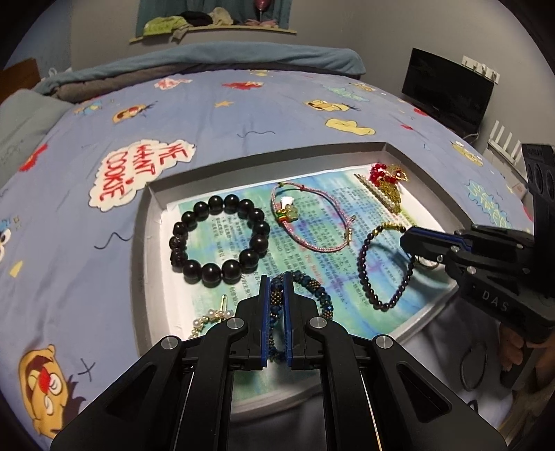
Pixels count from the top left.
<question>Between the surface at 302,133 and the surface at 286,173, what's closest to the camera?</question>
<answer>the surface at 286,173</answer>
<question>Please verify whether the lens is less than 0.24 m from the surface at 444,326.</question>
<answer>yes</answer>
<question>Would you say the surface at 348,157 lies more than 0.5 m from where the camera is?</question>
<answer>no</answer>
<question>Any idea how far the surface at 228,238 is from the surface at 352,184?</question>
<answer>0.151 m</answer>
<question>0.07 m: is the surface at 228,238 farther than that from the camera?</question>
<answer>yes</answer>
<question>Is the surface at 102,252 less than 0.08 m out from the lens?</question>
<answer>no</answer>
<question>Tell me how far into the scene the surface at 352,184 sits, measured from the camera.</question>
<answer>0.230 m</answer>
